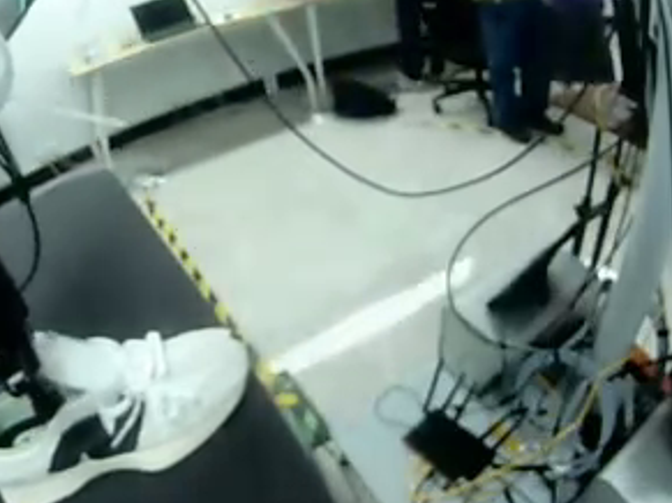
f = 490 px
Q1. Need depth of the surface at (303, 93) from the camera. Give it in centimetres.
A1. approx. 365.0 centimetres

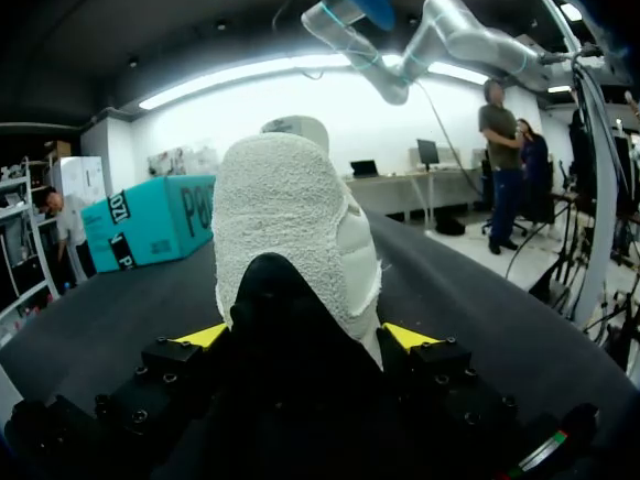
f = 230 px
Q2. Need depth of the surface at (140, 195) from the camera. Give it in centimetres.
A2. approx. 32.9 centimetres

